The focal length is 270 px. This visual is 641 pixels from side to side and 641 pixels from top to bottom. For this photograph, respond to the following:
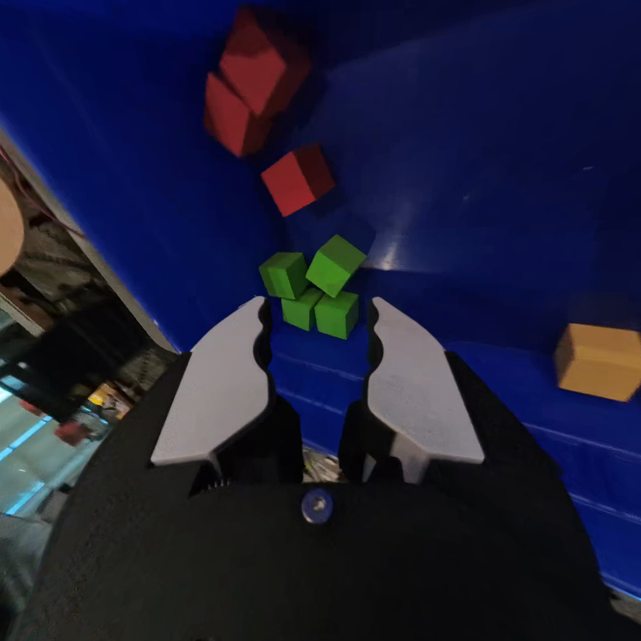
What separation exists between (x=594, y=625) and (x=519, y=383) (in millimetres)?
138

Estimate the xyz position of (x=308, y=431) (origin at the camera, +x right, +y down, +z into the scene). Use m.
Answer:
(-0.007, 0.069, 0.167)

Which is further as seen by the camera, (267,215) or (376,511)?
(267,215)

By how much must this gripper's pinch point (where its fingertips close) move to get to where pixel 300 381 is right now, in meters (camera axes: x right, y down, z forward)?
(-0.014, 0.054, 0.051)

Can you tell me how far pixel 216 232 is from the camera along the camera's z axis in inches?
6.48

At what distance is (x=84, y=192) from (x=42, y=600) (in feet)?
0.435

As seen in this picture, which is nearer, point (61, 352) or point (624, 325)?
point (624, 325)

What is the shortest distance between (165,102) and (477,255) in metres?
0.173

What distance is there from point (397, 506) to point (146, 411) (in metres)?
0.065

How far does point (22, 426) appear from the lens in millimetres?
4867

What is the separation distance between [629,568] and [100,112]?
271mm

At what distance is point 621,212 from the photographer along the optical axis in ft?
0.353

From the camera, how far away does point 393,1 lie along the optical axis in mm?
100

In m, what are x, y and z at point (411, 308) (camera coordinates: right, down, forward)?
(0.063, -0.008, 0.187)

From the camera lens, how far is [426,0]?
0.096m

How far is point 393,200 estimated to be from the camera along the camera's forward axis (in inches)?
5.77

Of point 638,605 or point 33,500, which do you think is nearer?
point 638,605

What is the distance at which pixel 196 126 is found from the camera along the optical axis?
14.1cm

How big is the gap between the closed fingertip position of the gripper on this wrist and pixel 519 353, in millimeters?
130

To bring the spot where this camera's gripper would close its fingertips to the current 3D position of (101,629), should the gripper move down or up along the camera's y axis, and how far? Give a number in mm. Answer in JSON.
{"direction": "down", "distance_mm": 52}

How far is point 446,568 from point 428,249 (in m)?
0.144

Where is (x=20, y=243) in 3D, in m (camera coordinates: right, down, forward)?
(-0.188, -0.048, 0.168)

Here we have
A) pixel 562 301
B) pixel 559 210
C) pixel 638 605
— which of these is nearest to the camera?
pixel 559 210

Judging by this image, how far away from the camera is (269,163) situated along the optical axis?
0.545 feet

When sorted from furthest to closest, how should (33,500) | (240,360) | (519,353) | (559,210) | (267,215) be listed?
(33,500) → (267,215) → (519,353) → (559,210) → (240,360)

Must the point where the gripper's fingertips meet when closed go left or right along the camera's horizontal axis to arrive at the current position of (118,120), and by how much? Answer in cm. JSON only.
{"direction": "left", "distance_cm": 8.7}

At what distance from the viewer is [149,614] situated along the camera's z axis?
1.50 inches
